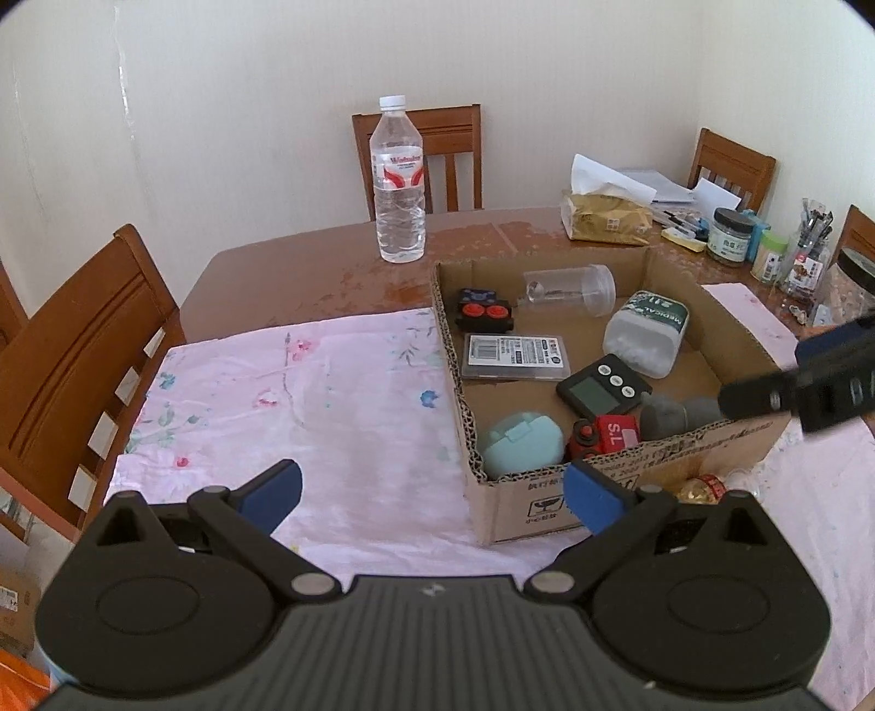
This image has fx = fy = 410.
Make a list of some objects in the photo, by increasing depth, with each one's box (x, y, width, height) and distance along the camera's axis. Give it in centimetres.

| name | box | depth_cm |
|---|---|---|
| red and black object | [566, 419, 37, 42] | 24.3 |
| red and black object | [595, 415, 45, 39] | 24.5 |
| black digital device | [556, 354, 96, 67] | 29.6 |
| cardboard box | [431, 248, 359, 296] | 30.3 |
| clear plastic case | [461, 334, 110, 47] | 32.7 |
| red and black object | [456, 299, 58, 35] | 35.1 |
| clear plastic cup | [523, 264, 93, 53] | 36.6 |
| clear plastic water bottle | [370, 95, 55, 168] | 42.9 |
| glass jar | [707, 208, 48, 59] | 47.4 |
| brown wooden chair | [688, 128, 89, 84] | 96.3 |
| brown wooden chair | [352, 104, 130, 117] | 107.4 |

